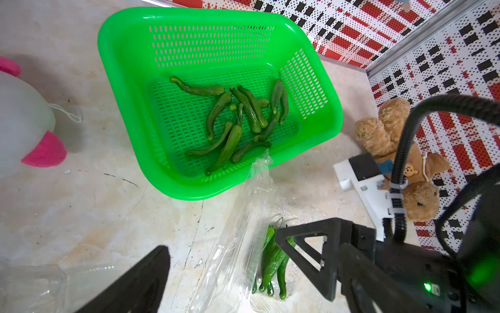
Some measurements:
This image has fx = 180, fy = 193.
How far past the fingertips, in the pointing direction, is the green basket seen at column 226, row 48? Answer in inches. Something like 13.8 in.
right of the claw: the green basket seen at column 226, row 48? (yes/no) No
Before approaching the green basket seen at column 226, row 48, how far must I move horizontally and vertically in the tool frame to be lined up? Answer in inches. It's 2.1 in left and 4.2 in up.
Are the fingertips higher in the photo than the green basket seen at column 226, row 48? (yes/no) No.
